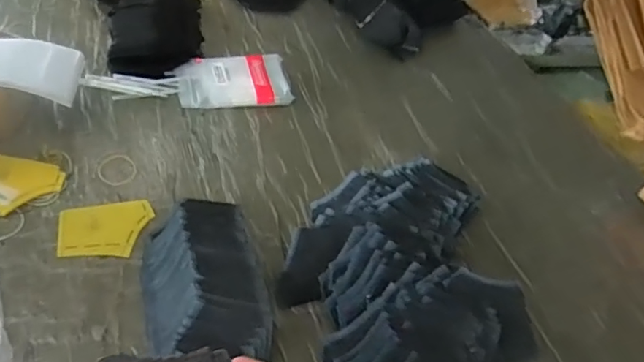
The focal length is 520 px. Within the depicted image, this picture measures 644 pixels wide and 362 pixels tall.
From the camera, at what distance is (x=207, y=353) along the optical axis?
1.172 ft

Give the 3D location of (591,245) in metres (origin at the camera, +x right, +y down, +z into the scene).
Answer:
(0.307, 0.071, 0.713)

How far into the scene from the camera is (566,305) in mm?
639

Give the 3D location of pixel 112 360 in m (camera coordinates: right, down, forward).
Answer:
(-0.137, 0.116, 0.331)

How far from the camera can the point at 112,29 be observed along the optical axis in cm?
77.2

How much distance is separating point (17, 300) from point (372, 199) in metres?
0.388

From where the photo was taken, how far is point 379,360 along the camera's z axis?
1.651ft

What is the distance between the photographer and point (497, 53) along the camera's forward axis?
984 mm

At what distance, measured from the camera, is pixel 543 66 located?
3.438 feet

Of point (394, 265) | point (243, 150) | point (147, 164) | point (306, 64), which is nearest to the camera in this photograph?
point (394, 265)

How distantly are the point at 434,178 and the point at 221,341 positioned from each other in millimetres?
331

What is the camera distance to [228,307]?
0.488 metres

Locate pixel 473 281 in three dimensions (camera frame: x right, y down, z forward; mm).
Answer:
(140, 94, 566)

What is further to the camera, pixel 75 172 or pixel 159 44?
pixel 159 44

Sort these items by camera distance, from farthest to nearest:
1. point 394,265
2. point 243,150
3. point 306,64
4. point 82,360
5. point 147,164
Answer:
point 306,64 > point 243,150 > point 147,164 > point 394,265 > point 82,360

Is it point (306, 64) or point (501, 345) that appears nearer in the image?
point (501, 345)

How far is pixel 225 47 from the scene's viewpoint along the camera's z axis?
0.849 m

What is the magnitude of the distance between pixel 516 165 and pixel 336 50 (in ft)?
1.077

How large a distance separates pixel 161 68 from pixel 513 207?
1.694 feet

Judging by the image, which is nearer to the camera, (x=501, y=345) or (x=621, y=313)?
(x=501, y=345)

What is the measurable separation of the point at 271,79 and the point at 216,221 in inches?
11.35

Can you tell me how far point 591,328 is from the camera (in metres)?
0.638

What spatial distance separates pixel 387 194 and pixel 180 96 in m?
0.323
